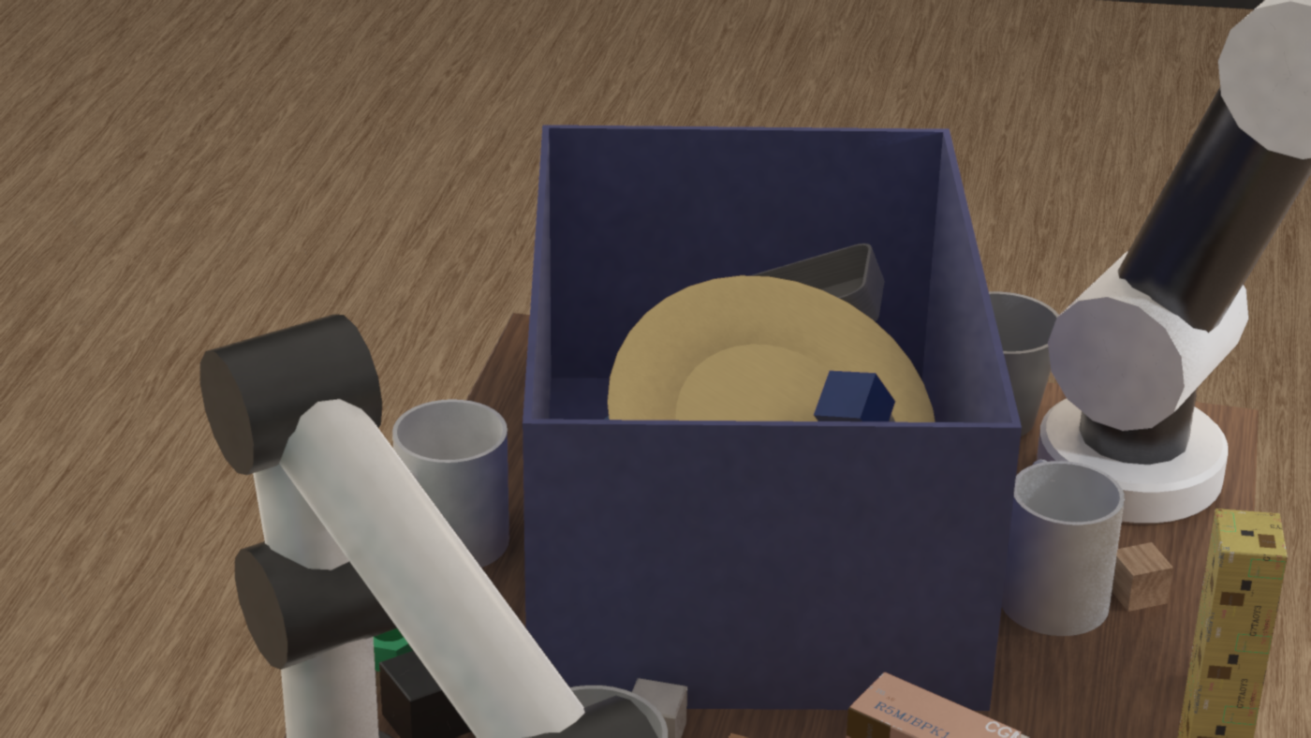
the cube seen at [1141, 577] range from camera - 1.69 m.
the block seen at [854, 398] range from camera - 1.64 m.
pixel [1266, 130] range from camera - 1.58 m.
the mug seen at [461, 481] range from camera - 1.69 m.
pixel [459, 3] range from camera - 4.04 m.
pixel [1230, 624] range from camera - 1.47 m.
